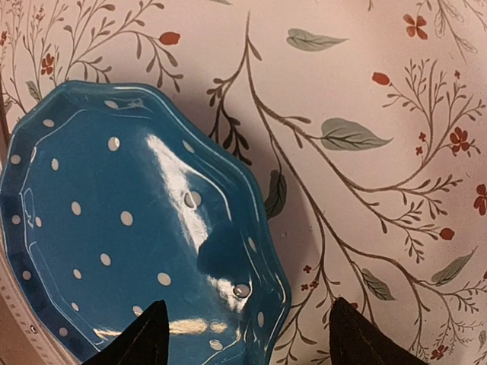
### Quick check: is the blue dotted plate at (x=129, y=212) within 0.14 m of the fingertips on the gripper, as the crow flies?
yes

### Answer right or left: where is the blue dotted plate at (x=129, y=212) relative to the floral cloth at (x=348, y=102) in the photo?
left

### The blue dotted plate at (x=129, y=212) is the goal: which vertical direction on screen gets the floral cloth at (x=348, y=102) there?
down

